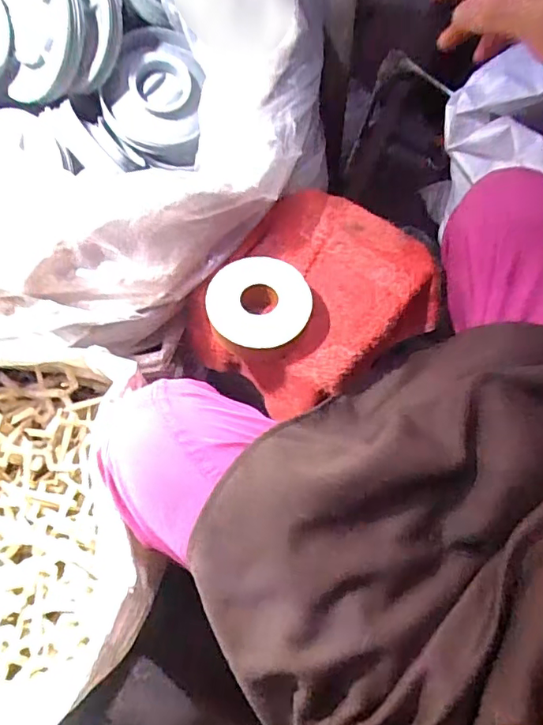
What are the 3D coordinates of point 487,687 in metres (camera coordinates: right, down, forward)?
(0.134, 0.202, 0.324)

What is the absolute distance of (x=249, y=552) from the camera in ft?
1.152

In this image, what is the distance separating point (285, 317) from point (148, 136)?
278mm

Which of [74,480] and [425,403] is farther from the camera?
[74,480]

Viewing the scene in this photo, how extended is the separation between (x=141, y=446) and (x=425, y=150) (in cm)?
90.5

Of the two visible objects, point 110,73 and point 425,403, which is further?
point 110,73

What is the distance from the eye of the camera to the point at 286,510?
35.0cm

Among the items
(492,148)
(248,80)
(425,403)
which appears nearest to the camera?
(425,403)

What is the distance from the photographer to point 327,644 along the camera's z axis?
1.125ft

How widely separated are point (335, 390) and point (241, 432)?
0.455 ft

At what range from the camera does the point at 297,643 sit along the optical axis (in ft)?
1.131

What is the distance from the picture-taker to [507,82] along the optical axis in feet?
1.937

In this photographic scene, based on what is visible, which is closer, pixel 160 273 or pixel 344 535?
pixel 344 535

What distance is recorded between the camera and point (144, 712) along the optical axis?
552 mm

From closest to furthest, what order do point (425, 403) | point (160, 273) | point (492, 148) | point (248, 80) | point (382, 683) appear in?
point (382, 683)
point (425, 403)
point (160, 273)
point (492, 148)
point (248, 80)

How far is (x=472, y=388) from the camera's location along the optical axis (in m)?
0.430

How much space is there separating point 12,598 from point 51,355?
0.696ft

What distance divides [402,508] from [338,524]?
0.055 m

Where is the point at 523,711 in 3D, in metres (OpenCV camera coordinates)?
(0.147, 0.203, 0.303)

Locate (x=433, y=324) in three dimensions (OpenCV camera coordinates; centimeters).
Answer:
(17.4, -4.1, 55.9)

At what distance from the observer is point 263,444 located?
384 millimetres

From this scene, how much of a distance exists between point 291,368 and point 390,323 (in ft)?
0.361

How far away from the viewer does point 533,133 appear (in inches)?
23.55
